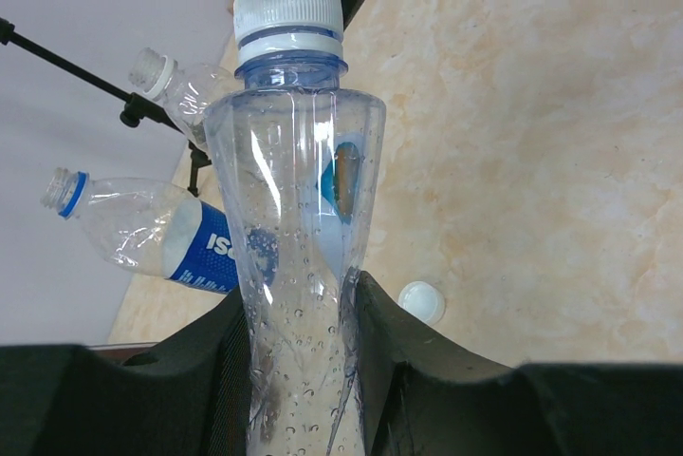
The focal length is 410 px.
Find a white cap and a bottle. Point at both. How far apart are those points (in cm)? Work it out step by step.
White cap: at (420, 301), depth ≈ 29.5 cm
Bottle: at (291, 128), depth ≈ 10.0 cm
Offset across the image ≈ 11.5 cm
Depth offset = 29.5 − 10.0 = 19.5 cm
Total distance = √(offset across the image² + depth offset²) = √(11.5² + 19.5²) = 22.6 cm
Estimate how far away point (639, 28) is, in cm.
26.1
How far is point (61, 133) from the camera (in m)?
0.58
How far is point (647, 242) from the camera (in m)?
0.22
